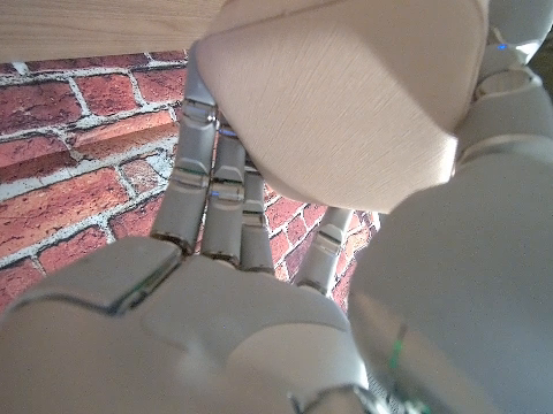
**What's the 3D distance pixel (197, 165) to pixel (391, 150), in cm? Answer in JSON.**
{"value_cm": 7.4}

**From where this photo was taken, how far away is pixel (103, 232), in cm? Answer in JSON.**
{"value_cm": 41.0}

**Report the depth value at pixel (52, 94). (Unit: cm) Answer in JSON.**
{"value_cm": 39.9}

